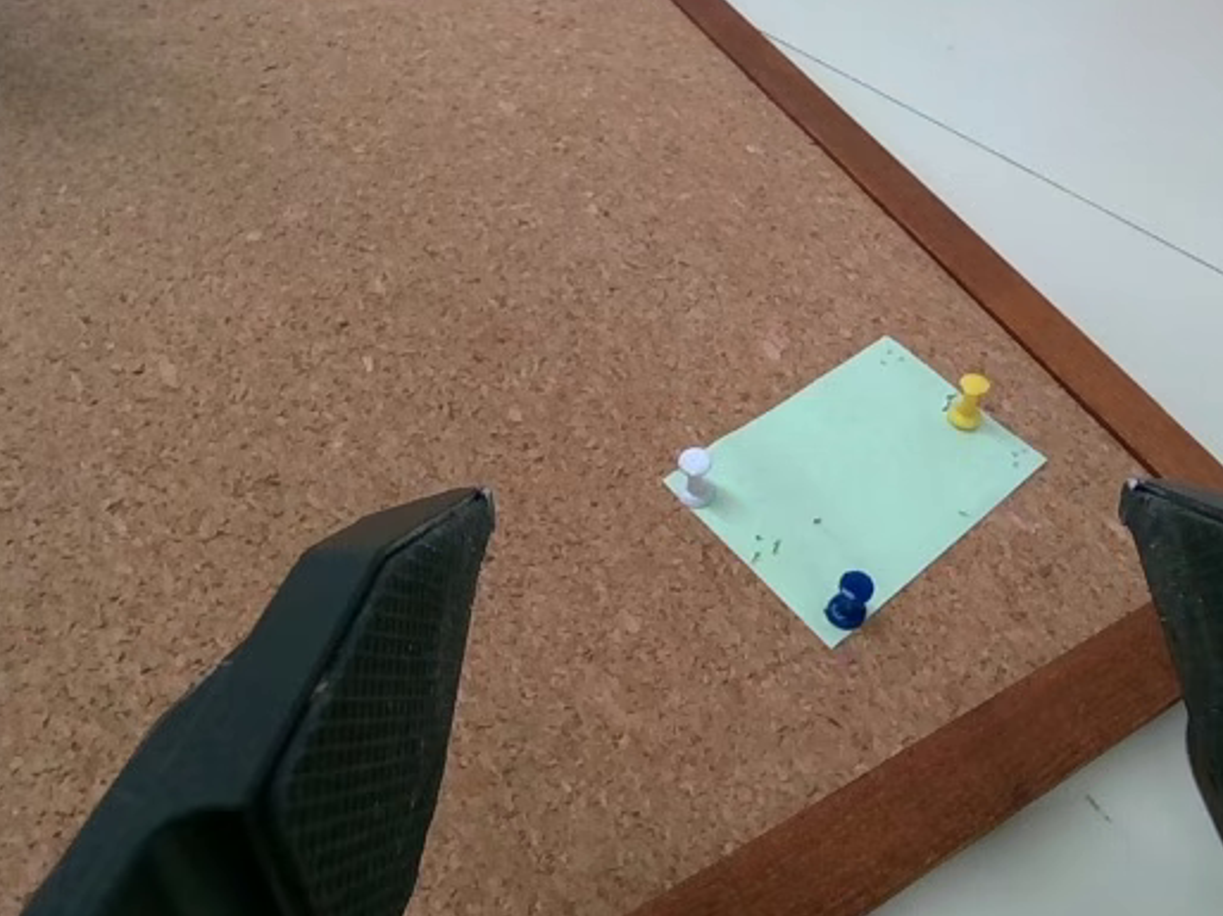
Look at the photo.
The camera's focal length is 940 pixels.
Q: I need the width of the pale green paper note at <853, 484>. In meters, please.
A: 0.050
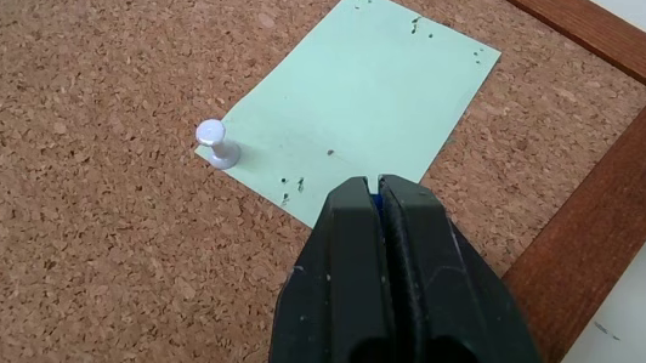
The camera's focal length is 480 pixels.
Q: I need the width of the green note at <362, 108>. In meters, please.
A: 0.049
